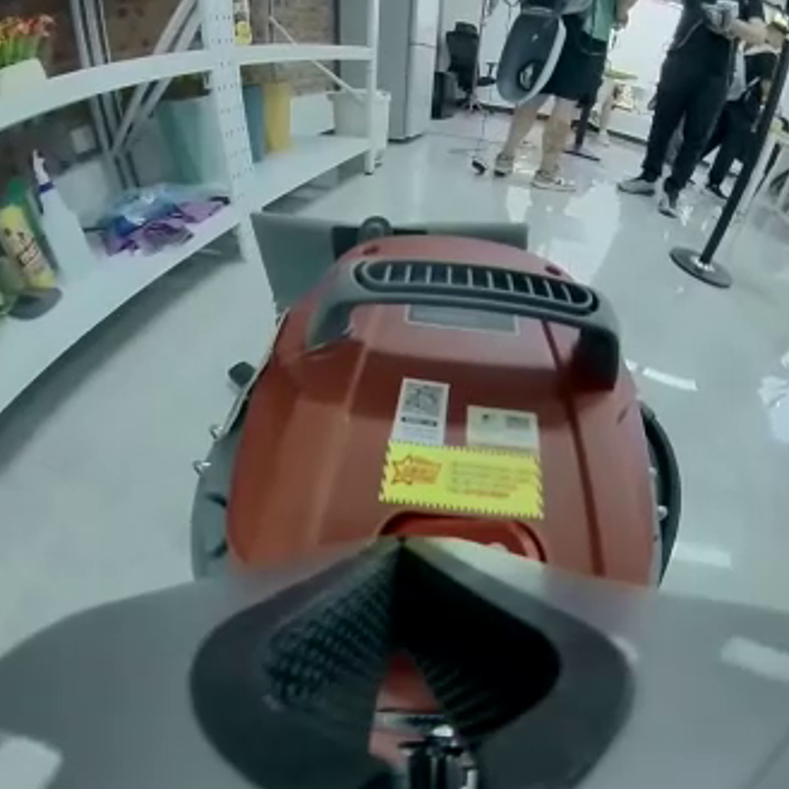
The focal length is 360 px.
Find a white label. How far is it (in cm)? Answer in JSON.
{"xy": [425, 408], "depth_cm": 14.6}
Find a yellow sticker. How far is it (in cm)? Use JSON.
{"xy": [464, 480], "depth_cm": 12.9}
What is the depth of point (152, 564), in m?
0.433
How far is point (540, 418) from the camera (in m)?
0.146
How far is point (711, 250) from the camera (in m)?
1.129
